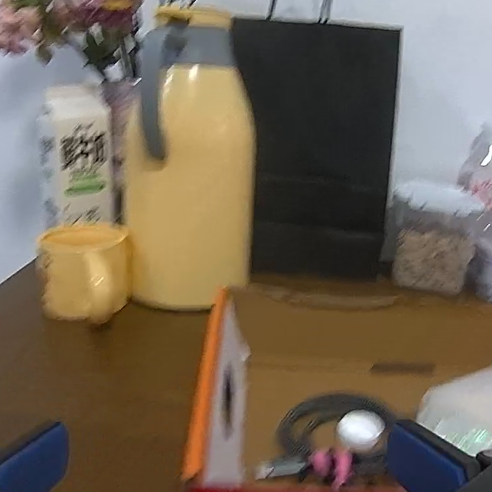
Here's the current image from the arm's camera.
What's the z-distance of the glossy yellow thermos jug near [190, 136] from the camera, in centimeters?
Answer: 46.7cm
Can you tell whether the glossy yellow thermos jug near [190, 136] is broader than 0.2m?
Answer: no
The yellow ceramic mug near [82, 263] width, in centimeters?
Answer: 9.3cm
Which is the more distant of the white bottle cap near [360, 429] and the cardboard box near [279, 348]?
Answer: the cardboard box
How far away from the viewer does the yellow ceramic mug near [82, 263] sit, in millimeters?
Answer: 465mm
